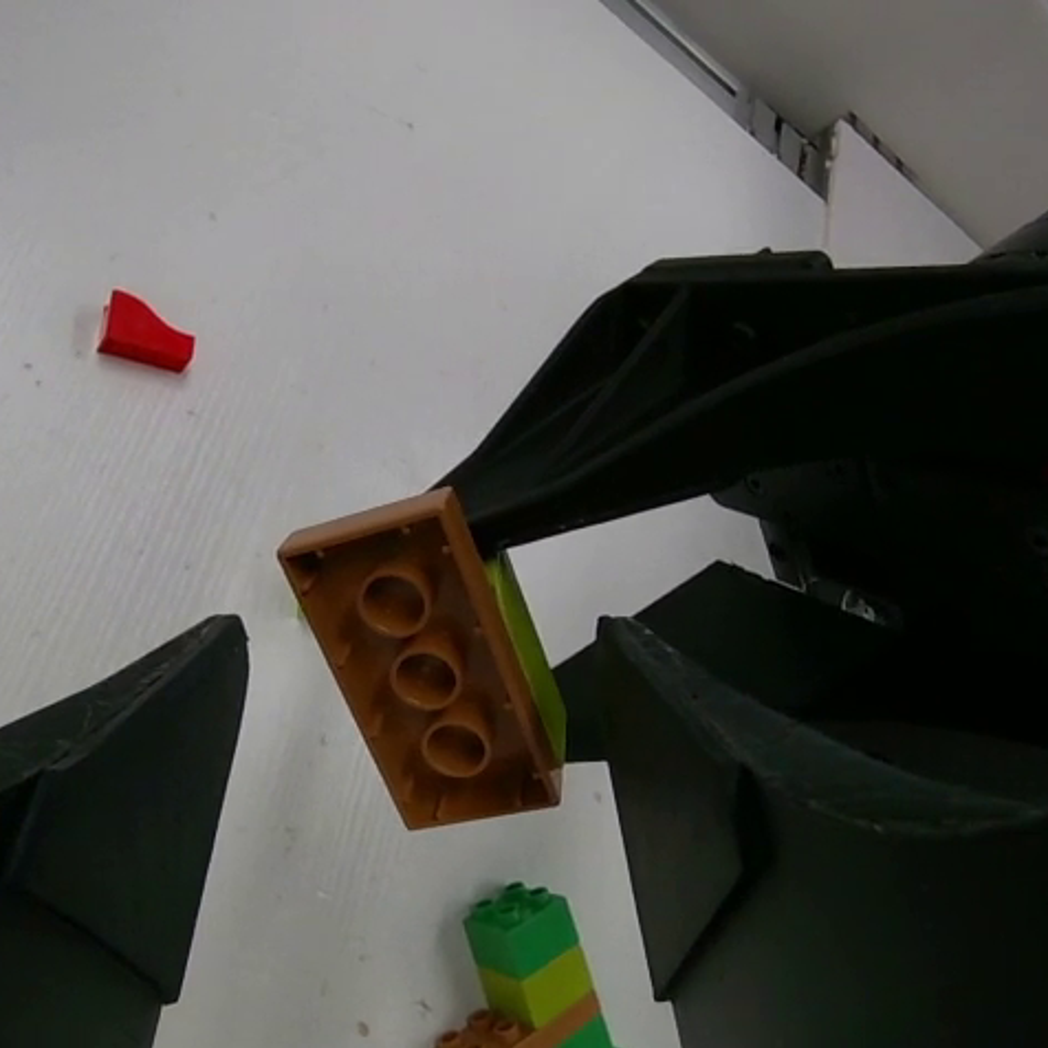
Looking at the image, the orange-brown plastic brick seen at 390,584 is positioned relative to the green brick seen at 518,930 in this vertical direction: up.
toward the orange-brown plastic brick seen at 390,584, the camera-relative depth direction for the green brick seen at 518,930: closer
